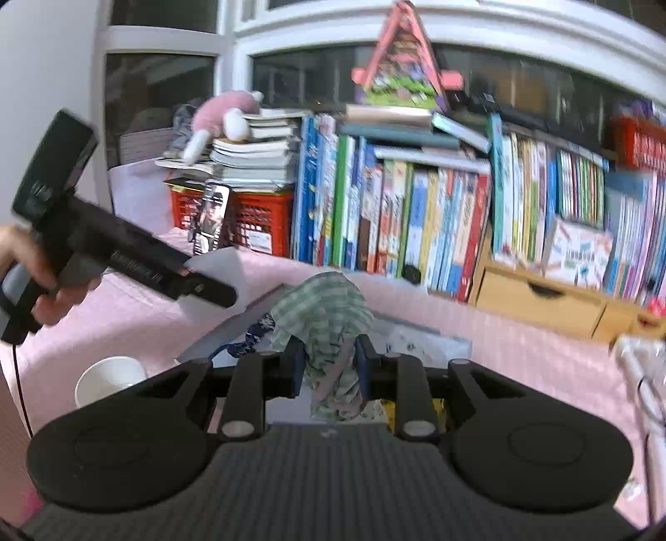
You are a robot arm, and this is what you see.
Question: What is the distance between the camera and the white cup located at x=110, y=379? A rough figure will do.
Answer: The depth is 22 centimeters.

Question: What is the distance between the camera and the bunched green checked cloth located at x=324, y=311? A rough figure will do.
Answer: The depth is 13 centimeters.

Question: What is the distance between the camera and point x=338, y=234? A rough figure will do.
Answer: The depth is 59 centimeters.

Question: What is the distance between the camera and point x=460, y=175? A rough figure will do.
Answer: The depth is 46 centimeters.

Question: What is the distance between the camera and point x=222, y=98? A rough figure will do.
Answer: The depth is 57 centimeters.

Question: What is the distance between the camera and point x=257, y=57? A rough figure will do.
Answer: The depth is 74 centimeters.

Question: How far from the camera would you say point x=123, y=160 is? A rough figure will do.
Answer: Looks like 59 centimeters.

